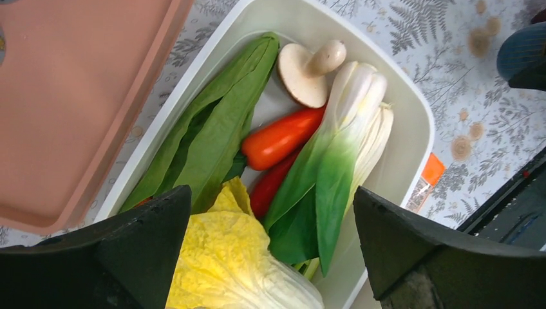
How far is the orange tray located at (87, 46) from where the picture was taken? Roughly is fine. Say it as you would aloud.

Twenty-eight centimetres

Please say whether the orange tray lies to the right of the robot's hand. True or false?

False

